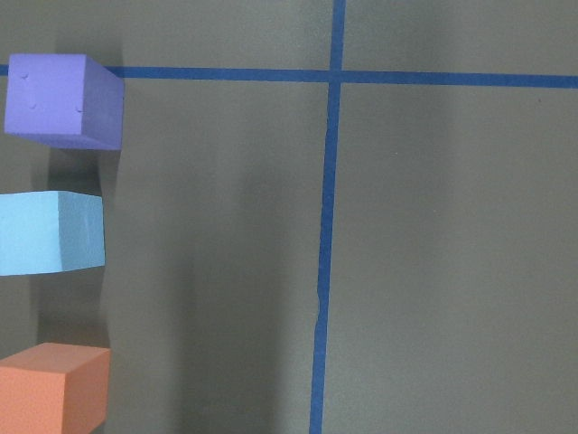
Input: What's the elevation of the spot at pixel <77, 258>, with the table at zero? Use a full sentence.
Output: Measured up from the table, the spot at pixel <77, 258> is at 4.1 centimetres.
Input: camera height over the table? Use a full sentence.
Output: The lens's height over the table is 34.7 centimetres.
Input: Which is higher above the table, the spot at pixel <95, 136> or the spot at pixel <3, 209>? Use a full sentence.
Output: The one that's higher is the spot at pixel <3, 209>.
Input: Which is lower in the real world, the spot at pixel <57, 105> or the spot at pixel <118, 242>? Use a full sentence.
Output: The one that's lower is the spot at pixel <118, 242>.
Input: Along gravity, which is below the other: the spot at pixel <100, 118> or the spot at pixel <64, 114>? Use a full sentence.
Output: The one that's lower is the spot at pixel <100, 118>.
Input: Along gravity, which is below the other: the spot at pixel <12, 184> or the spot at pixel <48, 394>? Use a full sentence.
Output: The one that's lower is the spot at pixel <12, 184>.
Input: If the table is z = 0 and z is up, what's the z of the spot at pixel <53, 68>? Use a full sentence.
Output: The spot at pixel <53, 68> is 5.9 centimetres above the table.
